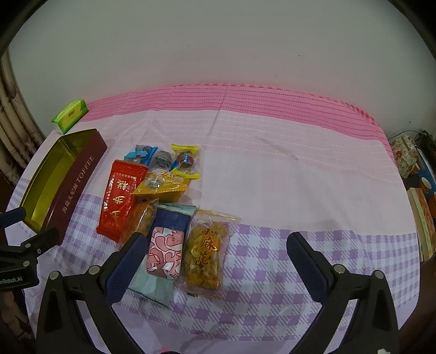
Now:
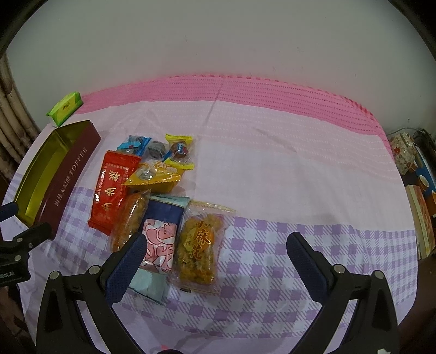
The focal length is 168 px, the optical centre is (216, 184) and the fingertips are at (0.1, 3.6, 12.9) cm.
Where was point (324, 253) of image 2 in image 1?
[325, 256]
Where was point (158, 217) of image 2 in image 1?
[166, 225]
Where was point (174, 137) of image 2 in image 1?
[180, 147]
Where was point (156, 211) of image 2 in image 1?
[164, 220]
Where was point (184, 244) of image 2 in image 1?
[191, 250]
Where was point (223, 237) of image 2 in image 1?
[229, 244]
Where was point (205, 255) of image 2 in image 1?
[211, 261]
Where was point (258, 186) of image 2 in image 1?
[261, 195]
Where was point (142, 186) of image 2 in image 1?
[150, 195]
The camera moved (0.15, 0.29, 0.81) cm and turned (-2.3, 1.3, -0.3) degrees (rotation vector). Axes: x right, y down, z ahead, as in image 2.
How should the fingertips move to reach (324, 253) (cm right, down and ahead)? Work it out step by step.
Same point in image 1: (325, 256)
Lens distortion: too large to triangulate
Depth by eye ~ 15.4 cm
Right of the camera ~ 12.7 cm
Down from the camera ~ 8.1 cm
Offset = (right, down, depth) - fingertips = (12.7, 8.1, 15.4) - (0.1, 3.6, 12.9) = (12.6, 4.5, 2.5) cm
Between the fingers? no
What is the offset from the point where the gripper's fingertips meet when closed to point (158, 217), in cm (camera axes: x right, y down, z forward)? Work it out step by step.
Same point in image 1: (166, 225)
Lens distortion: small
With the camera's turn undone = (166, 225) rotated by (2.3, -1.3, 0.3) degrees = (162, 218)
Shift in x = 162 - 158 = 4 px, too small to triangulate
Depth by eye ~ 17.0 cm
Right of the camera ~ -6.2 cm
Down from the camera ~ 3.5 cm
Offset = (right, down, depth) - fingertips = (-6.2, 3.5, 17.0) - (0.1, 3.6, 12.9) = (-6.3, -0.1, 4.1) cm
Between the fingers? no
